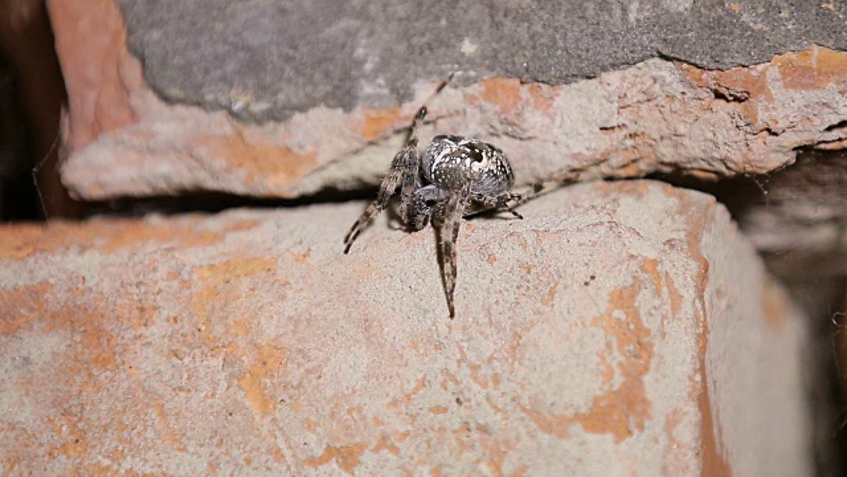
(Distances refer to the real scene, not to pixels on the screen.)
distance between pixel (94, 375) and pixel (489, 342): 0.05 m
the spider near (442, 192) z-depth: 0.14 m
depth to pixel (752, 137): 0.13 m
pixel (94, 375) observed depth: 0.13 m
